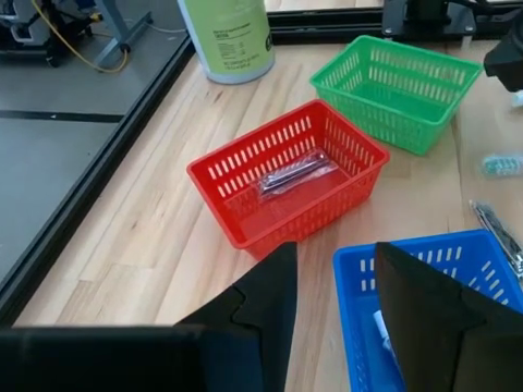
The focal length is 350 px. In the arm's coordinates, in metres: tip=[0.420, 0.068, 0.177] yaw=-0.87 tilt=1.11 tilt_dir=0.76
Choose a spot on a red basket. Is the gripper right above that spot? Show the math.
Red basket: pixel (299, 174)
Going straight down, the gripper lands at: (352, 380)
Offset right in the image ~ -0.037 m
Offset up in the image ~ 0.206 m
Image right, in the arm's axes = (cos(yaw), sin(yaw)) = (cos(-0.87), sin(-0.87)) = (0.645, -0.764)
Image up, in the arm's axes = (-sin(yaw), cos(yaw)) = (0.764, 0.645)
Move = offset right * image right + offset up * image up = -0.037 * (0.645, -0.764) + 0.206 * (0.764, 0.645) = (0.134, 0.161) m
Target = tip + move = (0.420, 0.068) + (0.134, 0.161) = (0.554, 0.229) m
Length of the move = sqrt(0.134**2 + 0.161**2) = 0.209 m
Lined up (within 0.02 m)? 0.209 >= 0.02, so no
